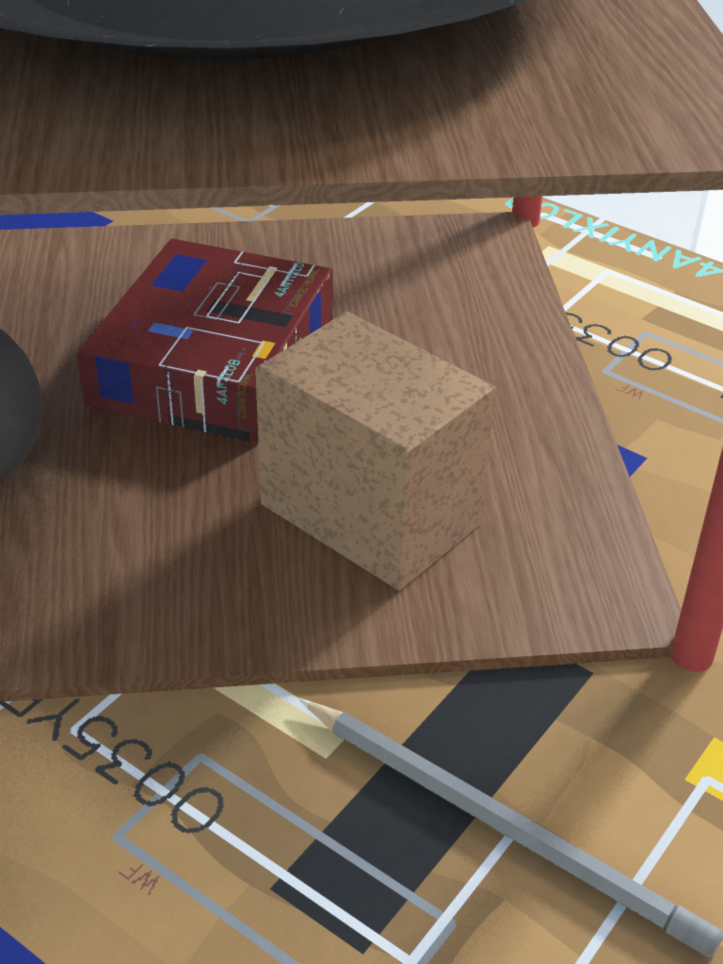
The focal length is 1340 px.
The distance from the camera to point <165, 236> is 0.623 m.
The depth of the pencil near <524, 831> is 0.379 m.
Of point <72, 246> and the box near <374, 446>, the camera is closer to the box near <374, 446>.
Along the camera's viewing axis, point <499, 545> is 0.470 m out.
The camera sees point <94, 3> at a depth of 0.382 m.
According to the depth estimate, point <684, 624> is 0.426 m from the camera.
